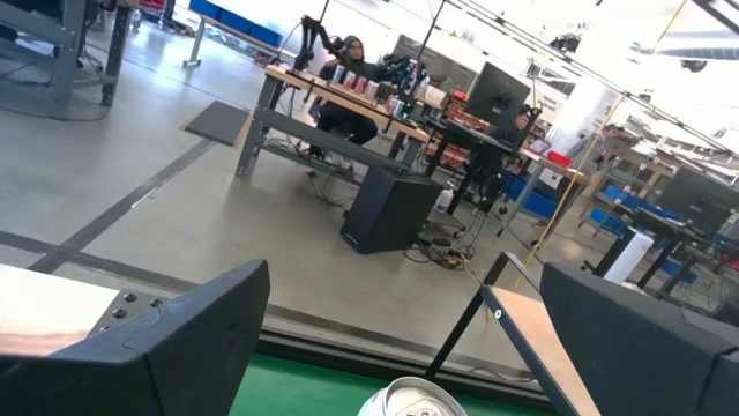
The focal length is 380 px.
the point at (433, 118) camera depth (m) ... 3.0
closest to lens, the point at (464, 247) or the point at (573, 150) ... point at (464, 247)
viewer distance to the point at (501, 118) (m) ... 3.1
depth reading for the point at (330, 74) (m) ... 2.7
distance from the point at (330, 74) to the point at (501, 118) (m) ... 1.5
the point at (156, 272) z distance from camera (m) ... 1.6
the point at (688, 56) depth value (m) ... 4.2
